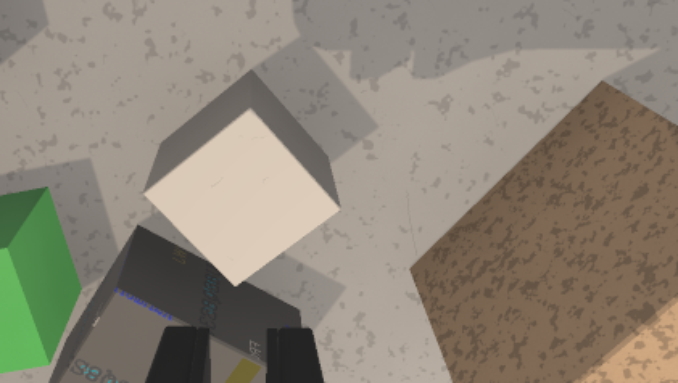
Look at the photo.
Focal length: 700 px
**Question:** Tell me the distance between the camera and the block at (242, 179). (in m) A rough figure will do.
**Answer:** Somewhere near 0.21 m.

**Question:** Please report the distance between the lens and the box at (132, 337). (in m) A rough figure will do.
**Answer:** About 0.22 m.

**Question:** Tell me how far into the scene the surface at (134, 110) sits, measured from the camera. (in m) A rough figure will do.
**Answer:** It's about 0.24 m away.

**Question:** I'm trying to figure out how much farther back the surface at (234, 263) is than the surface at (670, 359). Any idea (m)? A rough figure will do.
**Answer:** Roughly 0.03 m.

